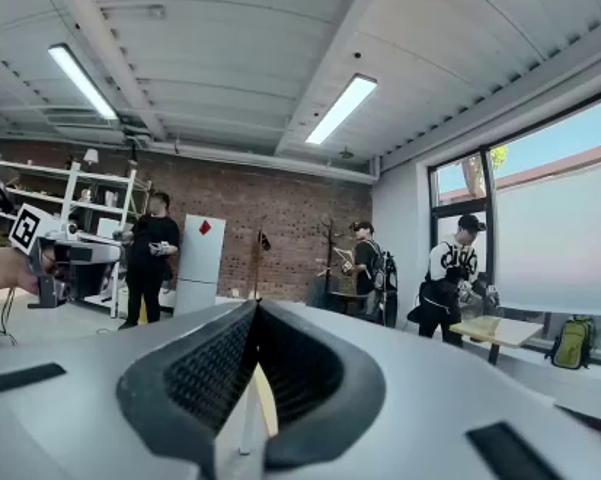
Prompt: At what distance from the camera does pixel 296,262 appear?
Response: 3631 mm.

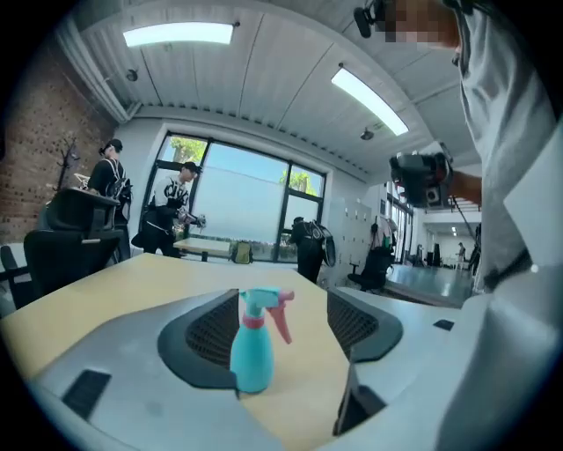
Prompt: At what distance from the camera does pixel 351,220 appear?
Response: 2413 mm.

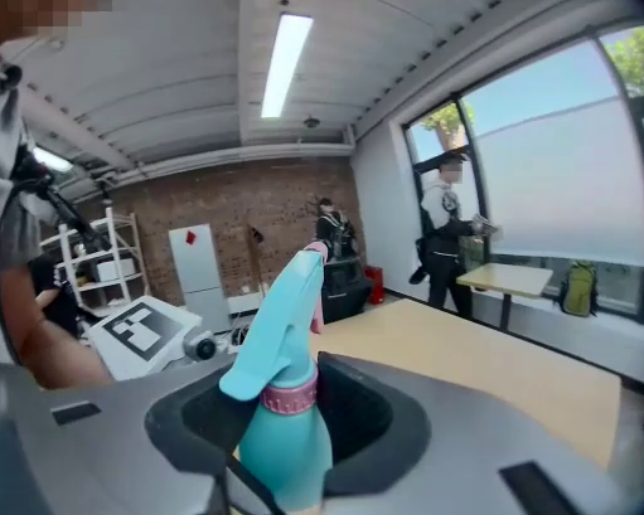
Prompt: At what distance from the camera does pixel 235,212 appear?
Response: 2734 mm.

